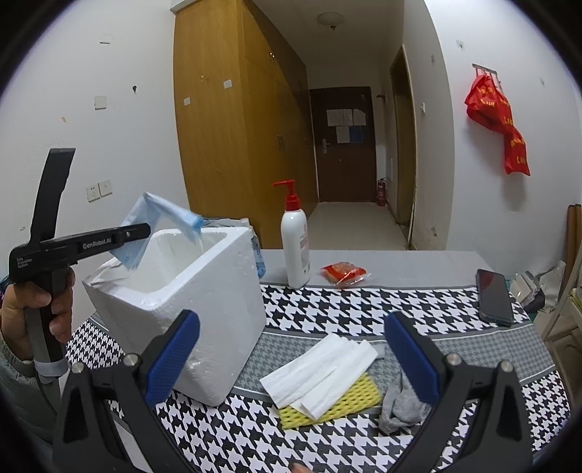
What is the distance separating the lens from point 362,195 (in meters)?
3.70

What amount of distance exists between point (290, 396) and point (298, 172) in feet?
8.63

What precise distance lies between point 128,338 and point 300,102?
321.2cm

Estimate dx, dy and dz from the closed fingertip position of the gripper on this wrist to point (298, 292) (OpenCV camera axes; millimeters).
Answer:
(12, 48, 284)

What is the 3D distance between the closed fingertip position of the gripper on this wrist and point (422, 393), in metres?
0.09

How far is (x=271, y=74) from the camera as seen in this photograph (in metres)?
1.58

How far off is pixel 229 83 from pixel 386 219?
100.65 inches

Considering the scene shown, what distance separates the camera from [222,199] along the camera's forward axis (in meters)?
1.55

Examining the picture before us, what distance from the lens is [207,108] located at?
1259mm

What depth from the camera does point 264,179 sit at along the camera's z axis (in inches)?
64.50

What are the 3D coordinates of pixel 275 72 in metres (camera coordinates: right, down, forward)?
(-0.159, -1.694, 1.663)

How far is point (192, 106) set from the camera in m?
1.27

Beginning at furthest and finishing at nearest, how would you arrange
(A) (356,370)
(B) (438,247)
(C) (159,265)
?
(B) (438,247), (C) (159,265), (A) (356,370)

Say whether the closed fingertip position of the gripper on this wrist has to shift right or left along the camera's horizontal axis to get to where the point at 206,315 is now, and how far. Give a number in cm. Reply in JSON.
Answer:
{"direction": "left", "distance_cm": 8.2}

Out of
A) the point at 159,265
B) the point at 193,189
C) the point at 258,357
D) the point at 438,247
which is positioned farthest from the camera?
the point at 193,189

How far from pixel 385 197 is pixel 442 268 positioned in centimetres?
333.1

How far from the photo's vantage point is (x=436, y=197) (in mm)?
1295

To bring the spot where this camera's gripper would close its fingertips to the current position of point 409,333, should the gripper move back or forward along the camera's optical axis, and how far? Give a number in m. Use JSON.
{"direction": "back", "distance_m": 0.045}

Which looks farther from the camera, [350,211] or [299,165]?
[350,211]

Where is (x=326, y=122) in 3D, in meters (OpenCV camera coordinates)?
(0.580, -2.100, 3.303)

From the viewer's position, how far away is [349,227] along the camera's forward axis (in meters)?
2.75

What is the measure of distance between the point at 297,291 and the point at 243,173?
3.962 ft

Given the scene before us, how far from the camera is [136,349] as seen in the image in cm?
19.6

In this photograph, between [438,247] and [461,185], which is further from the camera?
[438,247]

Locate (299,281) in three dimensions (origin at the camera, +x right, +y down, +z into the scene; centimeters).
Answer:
(1.5, 6.3, 41.7)

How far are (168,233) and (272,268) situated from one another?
0.25m

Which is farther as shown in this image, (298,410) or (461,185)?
(461,185)
